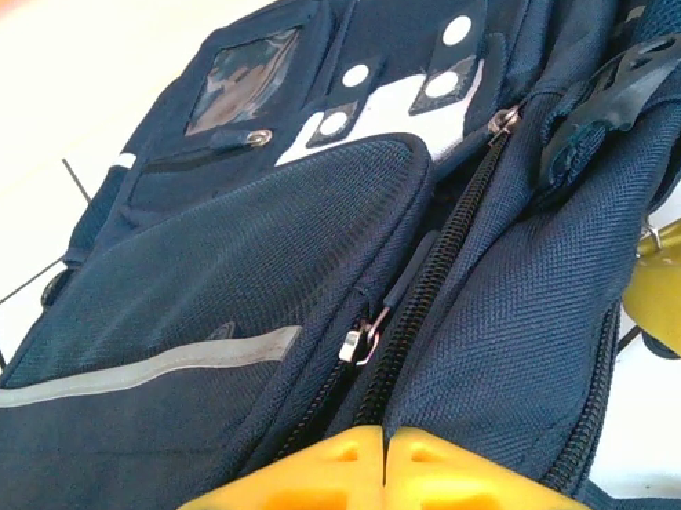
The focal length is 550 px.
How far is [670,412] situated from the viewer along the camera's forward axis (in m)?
0.24

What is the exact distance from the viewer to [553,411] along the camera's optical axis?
101 mm

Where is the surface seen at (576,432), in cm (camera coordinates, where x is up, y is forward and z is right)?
(-3.5, 10.5, 4.7)

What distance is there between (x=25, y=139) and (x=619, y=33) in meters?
0.46

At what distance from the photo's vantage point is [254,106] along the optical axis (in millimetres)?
332

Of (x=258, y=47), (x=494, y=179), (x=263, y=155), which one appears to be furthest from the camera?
(x=258, y=47)

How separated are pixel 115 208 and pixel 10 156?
172 mm

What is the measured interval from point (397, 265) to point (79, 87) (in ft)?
1.38

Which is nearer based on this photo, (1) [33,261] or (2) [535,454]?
(2) [535,454]

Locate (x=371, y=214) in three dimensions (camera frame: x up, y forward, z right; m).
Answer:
(0.012, 0.164, 0.009)

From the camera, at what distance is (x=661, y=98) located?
11.4 centimetres

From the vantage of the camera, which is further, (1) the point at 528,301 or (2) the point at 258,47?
(2) the point at 258,47

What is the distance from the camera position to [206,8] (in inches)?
19.21

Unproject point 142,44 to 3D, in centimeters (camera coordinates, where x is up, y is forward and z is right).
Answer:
(18.0, 47.5, -16.9)

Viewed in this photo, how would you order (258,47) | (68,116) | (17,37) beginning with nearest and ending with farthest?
(258,47), (17,37), (68,116)

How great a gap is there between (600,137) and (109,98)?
459mm

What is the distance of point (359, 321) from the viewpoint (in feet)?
0.44

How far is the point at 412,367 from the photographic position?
99mm

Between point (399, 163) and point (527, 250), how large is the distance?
0.07m

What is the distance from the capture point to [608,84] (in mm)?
118

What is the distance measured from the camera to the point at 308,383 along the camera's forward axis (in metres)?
0.13

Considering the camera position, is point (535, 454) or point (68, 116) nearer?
point (535, 454)

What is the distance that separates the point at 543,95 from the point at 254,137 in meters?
0.21
